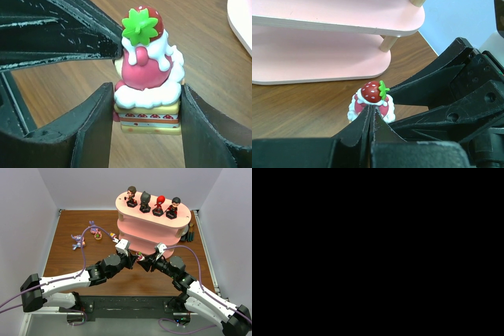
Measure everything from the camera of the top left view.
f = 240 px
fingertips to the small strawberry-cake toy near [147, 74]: 0.029 m
